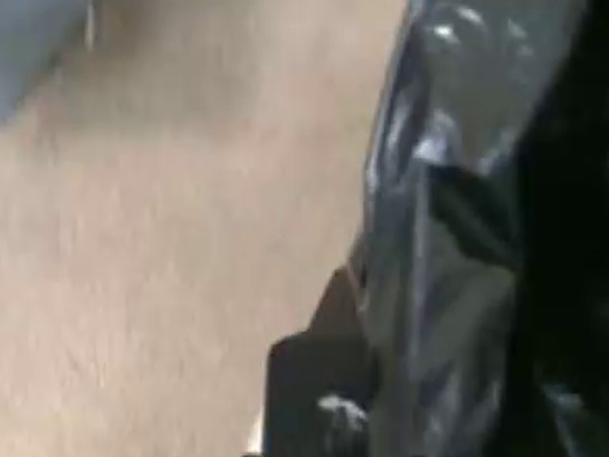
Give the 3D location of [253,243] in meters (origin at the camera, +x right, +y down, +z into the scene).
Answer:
(-0.029, 0.008, 0.428)

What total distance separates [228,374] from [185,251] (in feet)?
0.204

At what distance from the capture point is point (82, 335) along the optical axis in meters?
0.406

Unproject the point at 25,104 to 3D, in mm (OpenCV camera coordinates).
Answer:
(-173, -57, 471)

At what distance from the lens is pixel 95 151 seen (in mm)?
456

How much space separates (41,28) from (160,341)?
0.516ft

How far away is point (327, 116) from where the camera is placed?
46.5 cm

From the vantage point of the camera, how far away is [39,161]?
0.453m

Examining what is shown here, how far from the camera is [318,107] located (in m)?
0.468

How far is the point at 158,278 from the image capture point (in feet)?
1.379

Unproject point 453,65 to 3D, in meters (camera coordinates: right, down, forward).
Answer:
(0.022, -0.018, 0.118)

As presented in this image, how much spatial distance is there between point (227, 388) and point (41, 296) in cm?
11.3

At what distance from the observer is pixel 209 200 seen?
440 mm

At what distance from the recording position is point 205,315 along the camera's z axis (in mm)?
410

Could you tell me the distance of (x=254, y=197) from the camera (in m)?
0.441

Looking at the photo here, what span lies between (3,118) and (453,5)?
400 mm
